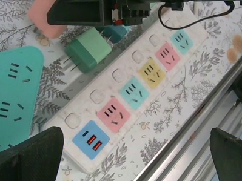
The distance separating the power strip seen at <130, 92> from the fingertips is 16.5 centimeters.
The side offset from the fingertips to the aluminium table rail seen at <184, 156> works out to 7.9 centimeters to the right.
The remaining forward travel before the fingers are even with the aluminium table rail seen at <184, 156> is 9.6 centimeters.
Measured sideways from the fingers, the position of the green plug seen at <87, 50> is 6.1 centimeters to the left.
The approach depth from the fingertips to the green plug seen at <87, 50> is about 15.8 centimeters.
